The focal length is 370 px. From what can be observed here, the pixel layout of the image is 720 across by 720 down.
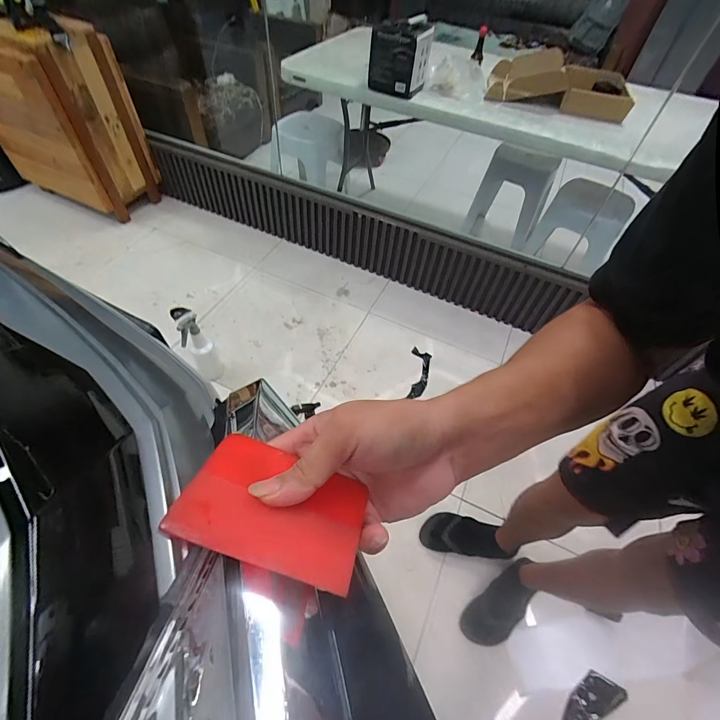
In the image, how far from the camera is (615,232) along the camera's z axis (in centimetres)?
146.6

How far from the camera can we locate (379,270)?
1.725 m

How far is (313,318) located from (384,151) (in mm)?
1418

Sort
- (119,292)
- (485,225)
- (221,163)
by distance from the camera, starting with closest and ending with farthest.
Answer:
1. (119,292)
2. (221,163)
3. (485,225)

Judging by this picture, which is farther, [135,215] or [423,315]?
[135,215]

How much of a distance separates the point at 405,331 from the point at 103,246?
55.66 inches

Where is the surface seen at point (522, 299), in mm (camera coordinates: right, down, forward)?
(663, -248, 1505)

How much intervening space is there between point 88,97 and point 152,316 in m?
0.887

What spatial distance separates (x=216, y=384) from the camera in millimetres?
1350

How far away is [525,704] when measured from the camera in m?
0.950

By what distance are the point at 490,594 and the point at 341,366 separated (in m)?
0.861

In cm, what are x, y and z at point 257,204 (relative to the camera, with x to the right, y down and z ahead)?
(-48.7, -74.4, 176.0)

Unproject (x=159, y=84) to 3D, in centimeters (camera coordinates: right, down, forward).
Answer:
(-96.8, -132.6, 177.4)

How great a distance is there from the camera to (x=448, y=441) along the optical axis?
225mm

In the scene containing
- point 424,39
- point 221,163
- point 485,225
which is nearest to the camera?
point 424,39

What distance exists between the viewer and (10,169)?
6.206 feet

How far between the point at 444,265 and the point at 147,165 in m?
1.517

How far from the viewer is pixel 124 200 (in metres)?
1.807

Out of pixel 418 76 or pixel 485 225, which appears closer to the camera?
pixel 418 76

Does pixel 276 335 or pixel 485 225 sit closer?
pixel 276 335

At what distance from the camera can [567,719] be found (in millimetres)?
874

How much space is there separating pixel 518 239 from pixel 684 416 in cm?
151.3

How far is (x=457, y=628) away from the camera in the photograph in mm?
992
